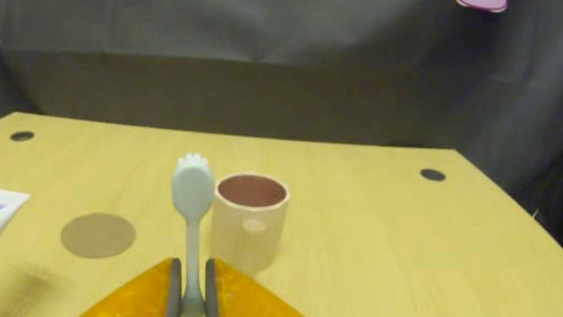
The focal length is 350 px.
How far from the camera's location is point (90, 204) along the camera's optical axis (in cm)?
40.0

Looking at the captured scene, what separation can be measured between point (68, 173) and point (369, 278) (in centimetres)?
45.7

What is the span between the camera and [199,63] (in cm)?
62.7

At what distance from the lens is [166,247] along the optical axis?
36.1 centimetres

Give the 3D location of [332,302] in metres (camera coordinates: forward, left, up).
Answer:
(0.321, -0.060, -0.166)

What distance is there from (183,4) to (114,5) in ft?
0.483

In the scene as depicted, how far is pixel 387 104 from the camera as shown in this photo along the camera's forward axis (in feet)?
2.218

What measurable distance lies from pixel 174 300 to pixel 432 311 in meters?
0.315

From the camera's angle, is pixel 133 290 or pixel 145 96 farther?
pixel 145 96

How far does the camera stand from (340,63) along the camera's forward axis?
2.065 ft

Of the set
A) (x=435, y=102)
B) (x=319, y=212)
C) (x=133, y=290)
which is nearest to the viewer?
(x=133, y=290)

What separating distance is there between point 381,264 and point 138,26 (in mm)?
634

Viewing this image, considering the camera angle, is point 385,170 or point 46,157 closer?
point 46,157

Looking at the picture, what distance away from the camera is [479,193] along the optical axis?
0.550 m

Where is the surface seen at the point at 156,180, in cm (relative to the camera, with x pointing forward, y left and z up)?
(48.7, 18.5, -4.1)

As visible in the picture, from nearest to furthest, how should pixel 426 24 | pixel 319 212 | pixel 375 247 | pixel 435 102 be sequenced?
pixel 375 247 < pixel 319 212 < pixel 426 24 < pixel 435 102

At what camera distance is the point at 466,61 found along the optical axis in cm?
61.8

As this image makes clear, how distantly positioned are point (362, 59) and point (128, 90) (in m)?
0.484

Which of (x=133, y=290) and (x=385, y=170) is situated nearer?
(x=133, y=290)

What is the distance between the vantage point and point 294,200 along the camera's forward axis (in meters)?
0.496

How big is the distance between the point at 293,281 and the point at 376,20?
0.526 m

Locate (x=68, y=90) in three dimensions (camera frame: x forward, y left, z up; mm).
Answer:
(638, 468, 166)

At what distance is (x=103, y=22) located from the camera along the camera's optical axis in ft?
1.888
